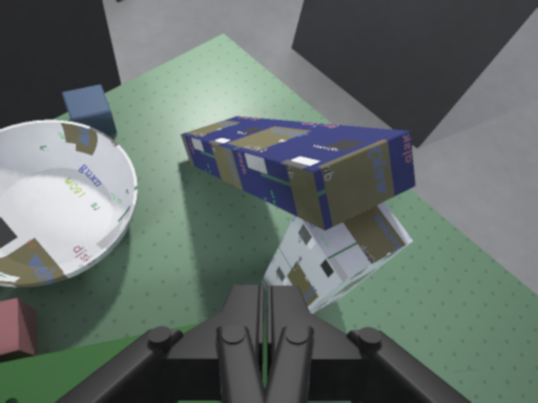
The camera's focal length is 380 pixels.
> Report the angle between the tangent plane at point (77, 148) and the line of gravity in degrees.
roughly 40 deg
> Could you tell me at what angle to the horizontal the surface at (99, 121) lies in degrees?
roughly 90 deg
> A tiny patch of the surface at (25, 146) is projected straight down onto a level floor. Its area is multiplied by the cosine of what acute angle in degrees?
roughly 57 deg
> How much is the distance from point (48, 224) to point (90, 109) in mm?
roughly 91 millimetres
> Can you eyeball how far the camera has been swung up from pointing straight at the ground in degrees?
roughly 30 deg
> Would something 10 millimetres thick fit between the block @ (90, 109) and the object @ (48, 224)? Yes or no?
no
